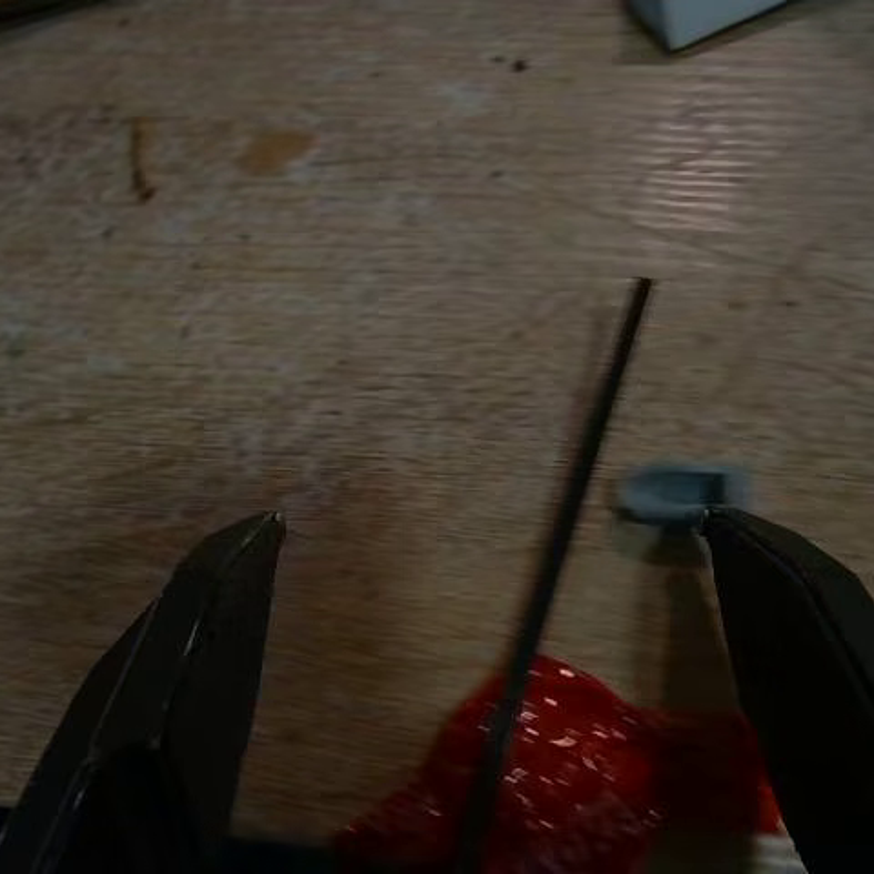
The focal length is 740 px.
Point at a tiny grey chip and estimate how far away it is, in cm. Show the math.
Location: (678, 494)
Edges: (618, 496), (747, 496)
Span in the image = 747 − 618 = 129 px
Actual span ≈ 1.9 cm
Distance from the camera = focal length × actual span ÷ span in the image = 740 × 1.9 ÷ 129 = 10.9 cm
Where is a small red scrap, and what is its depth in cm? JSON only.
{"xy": [583, 774], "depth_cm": 9.6}
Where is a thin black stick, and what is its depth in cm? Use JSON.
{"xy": [567, 521], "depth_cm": 11.7}
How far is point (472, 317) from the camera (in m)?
0.133
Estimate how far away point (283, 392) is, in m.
0.130
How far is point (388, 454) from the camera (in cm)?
12.4
